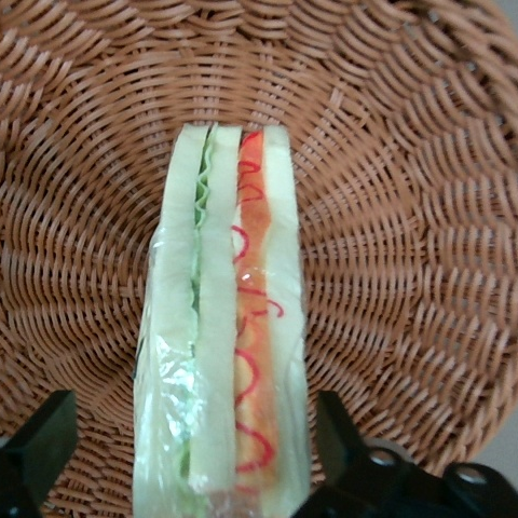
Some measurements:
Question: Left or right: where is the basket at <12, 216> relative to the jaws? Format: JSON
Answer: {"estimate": "left"}

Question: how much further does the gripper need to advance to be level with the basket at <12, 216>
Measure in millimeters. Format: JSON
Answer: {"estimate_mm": 56}

